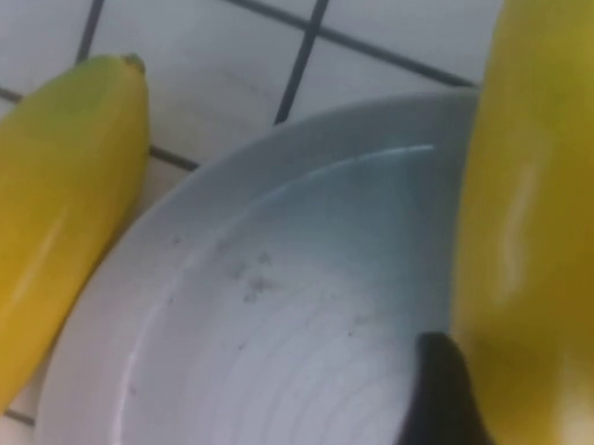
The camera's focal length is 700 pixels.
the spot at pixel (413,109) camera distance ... 15 cm.
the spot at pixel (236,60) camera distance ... 16 cm.
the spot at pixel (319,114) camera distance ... 15 cm.
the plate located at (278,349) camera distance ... 16 cm.
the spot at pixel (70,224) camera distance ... 15 cm.
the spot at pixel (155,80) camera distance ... 16 cm.
